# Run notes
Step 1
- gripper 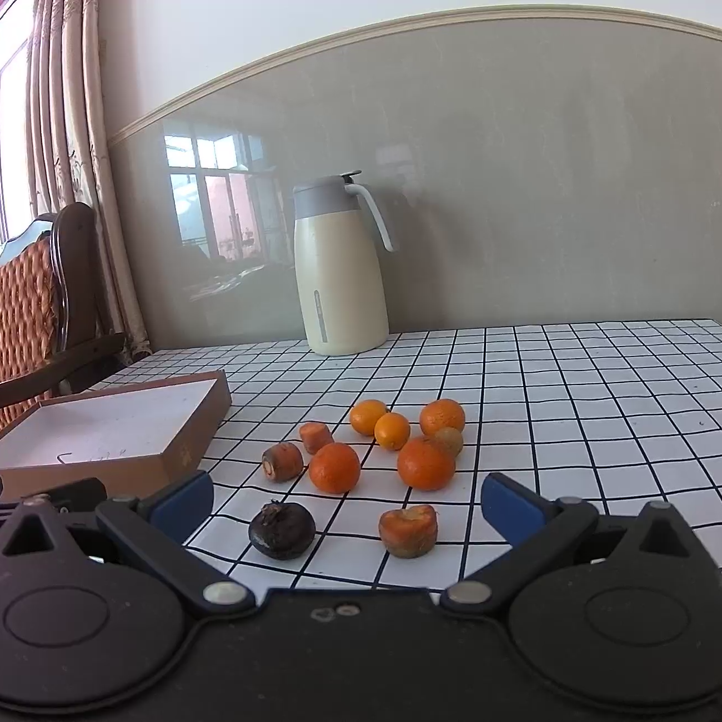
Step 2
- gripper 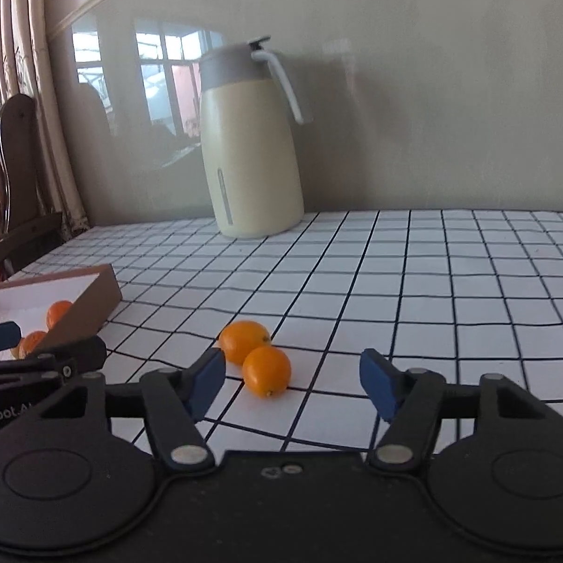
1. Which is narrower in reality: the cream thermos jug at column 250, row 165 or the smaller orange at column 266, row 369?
the smaller orange
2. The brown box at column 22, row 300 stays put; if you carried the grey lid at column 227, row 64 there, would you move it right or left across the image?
left
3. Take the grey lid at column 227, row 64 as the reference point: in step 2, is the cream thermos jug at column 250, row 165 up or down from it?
down
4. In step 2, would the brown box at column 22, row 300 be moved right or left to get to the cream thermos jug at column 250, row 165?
right
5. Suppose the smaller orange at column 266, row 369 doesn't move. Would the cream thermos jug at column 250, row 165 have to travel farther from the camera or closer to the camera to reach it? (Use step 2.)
closer
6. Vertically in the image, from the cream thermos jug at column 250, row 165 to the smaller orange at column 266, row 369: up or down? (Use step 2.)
down
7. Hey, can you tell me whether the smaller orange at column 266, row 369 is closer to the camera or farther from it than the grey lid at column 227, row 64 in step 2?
closer
